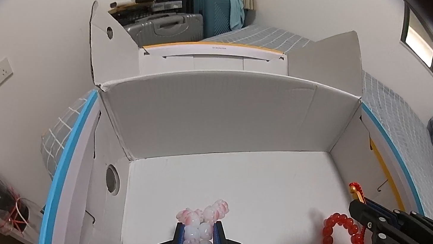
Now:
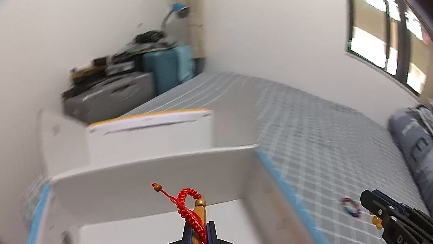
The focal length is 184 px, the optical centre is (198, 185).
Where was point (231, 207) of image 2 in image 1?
[318, 158]
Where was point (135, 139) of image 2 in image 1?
[200, 67]
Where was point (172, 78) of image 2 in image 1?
[223, 24]
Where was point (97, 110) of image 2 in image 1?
[142, 43]
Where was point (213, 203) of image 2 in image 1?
[301, 150]
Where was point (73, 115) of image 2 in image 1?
hidden
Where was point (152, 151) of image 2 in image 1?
hidden
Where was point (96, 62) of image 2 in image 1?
out of view
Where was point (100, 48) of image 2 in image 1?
out of view
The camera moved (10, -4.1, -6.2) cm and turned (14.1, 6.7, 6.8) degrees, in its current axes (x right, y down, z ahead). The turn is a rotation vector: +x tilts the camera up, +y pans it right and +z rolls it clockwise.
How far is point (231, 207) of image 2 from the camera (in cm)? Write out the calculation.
In image 1: (318, 158)
Lens distortion: too large to triangulate
Depth ≈ 33.8 cm
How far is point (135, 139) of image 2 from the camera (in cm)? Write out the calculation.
In image 1: (200, 67)
Lens distortion: too large to triangulate
Depth ≈ 44.2 cm
